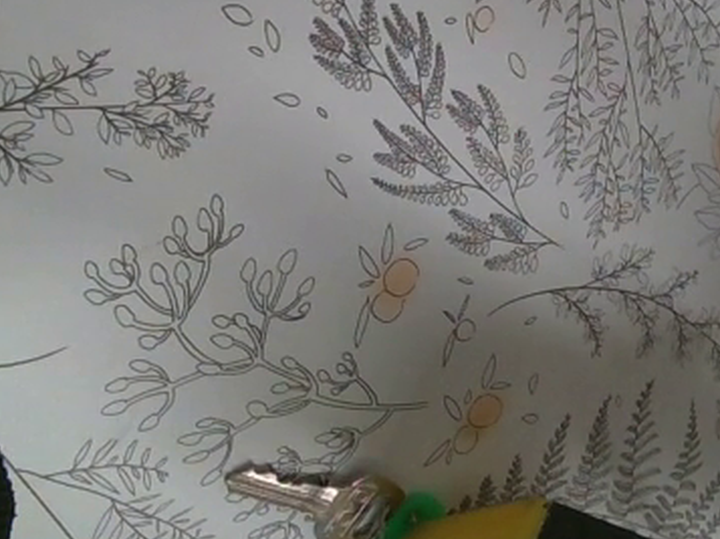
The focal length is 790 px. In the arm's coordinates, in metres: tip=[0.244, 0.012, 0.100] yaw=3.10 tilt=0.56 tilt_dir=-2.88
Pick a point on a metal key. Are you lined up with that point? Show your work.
Metal key: pixel (353, 505)
Going straight down, the gripper lands at: (171, 244)
Error right in the picture: about 0.043 m
Error up in the picture: about -0.085 m
Picture right, in the arm's axes = (cos(yaw), sin(yaw)) = (cos(3.10), sin(3.10)) = (-0.999, 0.042)
Picture up, in the arm's axes = (-sin(yaw), cos(yaw)) = (-0.042, -0.999)
Move = error right * picture right + error up * picture up = 0.043 * (-0.999, 0.042) + (-0.085) * (-0.042, -0.999) = (-0.039, 0.087) m
New position = tip + move = (0.244, 0.012) + (-0.039, 0.087) = (0.205, 0.099) m
Length of the move = sqrt((-0.039)^2 + 0.087^2) = 0.095 m
Lined up (within 0.02 m)? 0.095 >= 0.02, so no
